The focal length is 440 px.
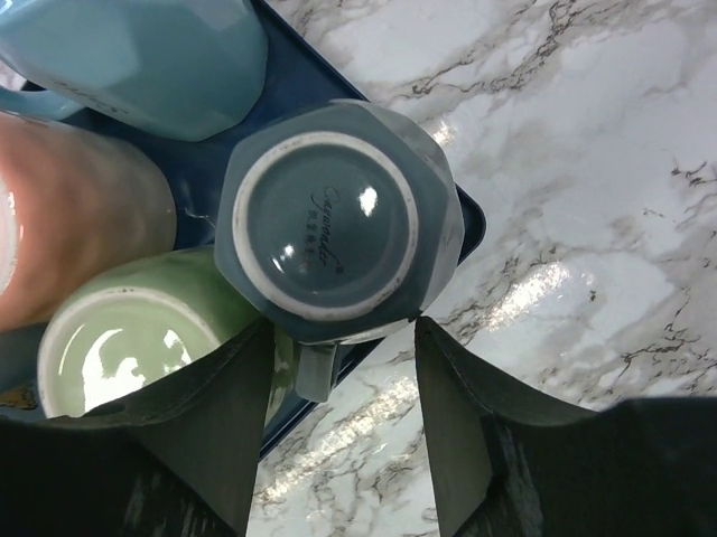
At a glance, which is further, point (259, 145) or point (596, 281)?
point (596, 281)

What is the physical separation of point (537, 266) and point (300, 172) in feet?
0.488

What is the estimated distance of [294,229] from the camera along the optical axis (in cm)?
11.0

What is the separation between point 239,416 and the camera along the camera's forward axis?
0.344 ft

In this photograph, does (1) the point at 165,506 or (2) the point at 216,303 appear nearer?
(1) the point at 165,506

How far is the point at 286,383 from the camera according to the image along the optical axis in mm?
167

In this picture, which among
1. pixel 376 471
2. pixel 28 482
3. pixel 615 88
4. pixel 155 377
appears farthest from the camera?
pixel 376 471

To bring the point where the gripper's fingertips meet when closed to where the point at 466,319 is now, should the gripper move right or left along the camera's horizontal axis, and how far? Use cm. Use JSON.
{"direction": "right", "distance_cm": 5.9}

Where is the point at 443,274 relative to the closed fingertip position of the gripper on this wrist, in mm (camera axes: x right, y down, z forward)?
(30, -19, -22)

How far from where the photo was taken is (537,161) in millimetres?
209

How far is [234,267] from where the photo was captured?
0.378 feet

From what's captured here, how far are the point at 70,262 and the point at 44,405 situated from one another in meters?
0.050

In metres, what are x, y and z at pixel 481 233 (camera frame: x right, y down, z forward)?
(0.057, -0.018, 0.211)

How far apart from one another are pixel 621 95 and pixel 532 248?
81mm

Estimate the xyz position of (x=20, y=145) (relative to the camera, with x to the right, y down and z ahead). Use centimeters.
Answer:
(-11.5, -4.2, 14.6)

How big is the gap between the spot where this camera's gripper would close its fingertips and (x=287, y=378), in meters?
0.035

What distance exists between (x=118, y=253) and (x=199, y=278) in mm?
57

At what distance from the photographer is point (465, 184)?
213 mm

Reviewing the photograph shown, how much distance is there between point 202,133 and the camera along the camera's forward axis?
0.211 metres

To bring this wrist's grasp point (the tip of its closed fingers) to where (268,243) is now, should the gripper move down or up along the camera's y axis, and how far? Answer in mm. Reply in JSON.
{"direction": "up", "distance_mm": 27}

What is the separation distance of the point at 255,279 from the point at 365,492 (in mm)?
176

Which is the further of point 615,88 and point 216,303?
point 615,88

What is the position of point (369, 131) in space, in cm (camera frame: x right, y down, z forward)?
(0.2, -3.5, 10.9)

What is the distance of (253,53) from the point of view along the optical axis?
0.194 m

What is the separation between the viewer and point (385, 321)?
0.116 meters

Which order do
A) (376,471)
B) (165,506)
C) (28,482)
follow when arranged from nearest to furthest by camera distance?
(28,482) → (165,506) → (376,471)

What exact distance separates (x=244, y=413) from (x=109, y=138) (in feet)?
0.541
